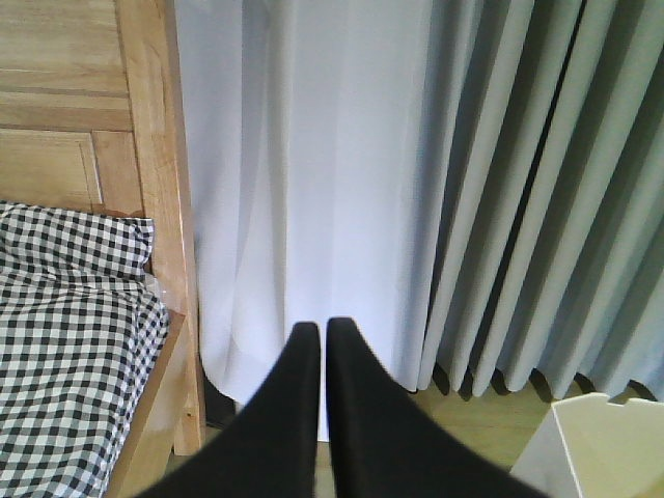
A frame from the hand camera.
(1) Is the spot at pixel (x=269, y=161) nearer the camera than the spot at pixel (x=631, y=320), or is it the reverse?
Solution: The spot at pixel (x=269, y=161)
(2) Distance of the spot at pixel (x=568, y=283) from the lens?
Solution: Roughly 49 inches
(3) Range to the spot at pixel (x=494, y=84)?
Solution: Roughly 37 inches
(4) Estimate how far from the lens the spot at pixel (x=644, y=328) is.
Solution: Roughly 48 inches
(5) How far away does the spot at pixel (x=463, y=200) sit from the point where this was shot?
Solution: Roughly 41 inches
